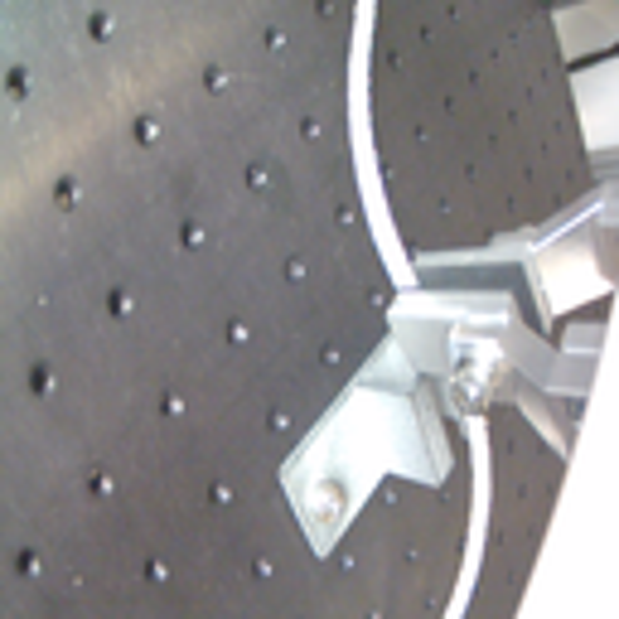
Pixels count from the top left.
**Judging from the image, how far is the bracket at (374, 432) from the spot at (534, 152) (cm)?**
about 15.6 cm

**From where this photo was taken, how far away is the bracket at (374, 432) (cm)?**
about 16.6 cm

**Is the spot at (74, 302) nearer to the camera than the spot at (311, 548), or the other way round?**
the spot at (74, 302)

